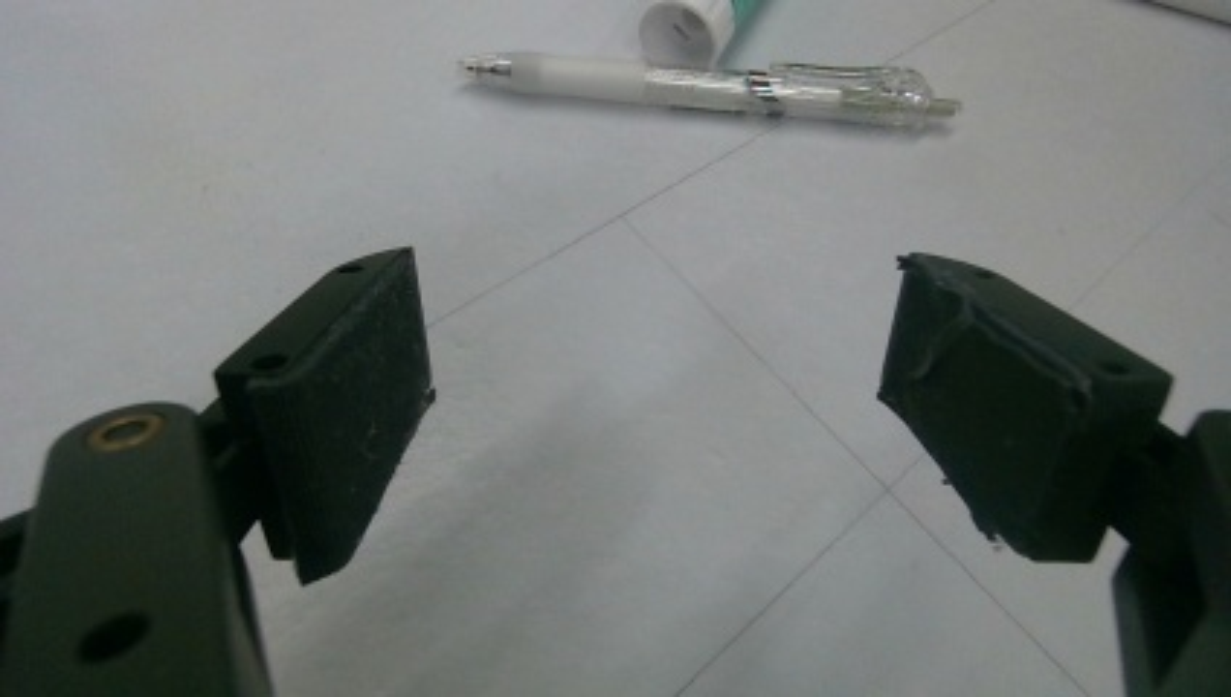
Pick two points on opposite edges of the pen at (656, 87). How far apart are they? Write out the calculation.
Physical size ≈ 14.5 cm
Endpoints: (473, 80), (952, 99)
Size in the image = √((952 - 473)² + (99 - 80)²) = 479 px
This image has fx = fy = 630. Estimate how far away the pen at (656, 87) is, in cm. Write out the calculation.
Depth = focal length × physical size / size in the image = 630 × 14.5 / 479 = 19.1 cm
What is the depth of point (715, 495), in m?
0.13
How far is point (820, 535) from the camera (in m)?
0.13
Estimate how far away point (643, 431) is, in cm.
13.9
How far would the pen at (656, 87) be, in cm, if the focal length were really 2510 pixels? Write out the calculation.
Depth = focal length × physical size / size in the image = 2510 × 14.5 / 479 = 76.0 cm
